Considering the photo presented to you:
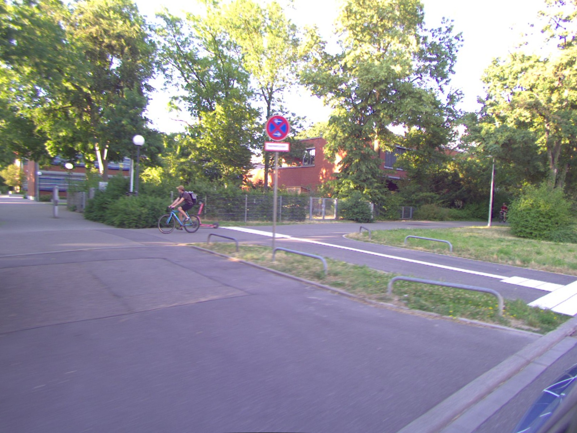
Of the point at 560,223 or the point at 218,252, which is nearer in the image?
the point at 218,252

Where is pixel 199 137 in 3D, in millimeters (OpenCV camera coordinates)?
(-8172, -6986, 32376)

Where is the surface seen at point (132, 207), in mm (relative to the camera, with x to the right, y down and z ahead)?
(-6437, -366, 14377)

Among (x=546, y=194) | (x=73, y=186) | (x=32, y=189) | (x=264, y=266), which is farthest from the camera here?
(x=32, y=189)

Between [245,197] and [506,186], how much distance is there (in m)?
42.1

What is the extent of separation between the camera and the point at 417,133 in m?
33.1

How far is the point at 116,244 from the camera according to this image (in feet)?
30.3

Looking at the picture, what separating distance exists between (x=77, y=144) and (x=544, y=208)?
111ft

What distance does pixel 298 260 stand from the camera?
798 centimetres

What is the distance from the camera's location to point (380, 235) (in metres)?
13.9

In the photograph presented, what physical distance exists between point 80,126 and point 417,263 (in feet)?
84.4

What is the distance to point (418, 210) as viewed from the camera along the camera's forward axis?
108ft

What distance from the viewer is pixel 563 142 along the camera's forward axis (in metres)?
21.7

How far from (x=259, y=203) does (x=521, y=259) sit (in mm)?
13033

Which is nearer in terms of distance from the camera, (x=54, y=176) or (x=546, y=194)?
(x=546, y=194)

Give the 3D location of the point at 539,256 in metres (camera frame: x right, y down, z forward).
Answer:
(7.10, 1.09, 10.62)

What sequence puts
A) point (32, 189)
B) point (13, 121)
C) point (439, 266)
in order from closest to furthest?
point (439, 266), point (13, 121), point (32, 189)

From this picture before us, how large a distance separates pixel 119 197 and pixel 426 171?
2549cm

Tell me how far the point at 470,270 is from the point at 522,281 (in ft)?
3.44

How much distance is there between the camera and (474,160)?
139ft

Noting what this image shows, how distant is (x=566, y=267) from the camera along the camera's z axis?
364 inches

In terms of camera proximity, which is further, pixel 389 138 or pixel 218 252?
pixel 389 138

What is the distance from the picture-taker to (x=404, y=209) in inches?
1195
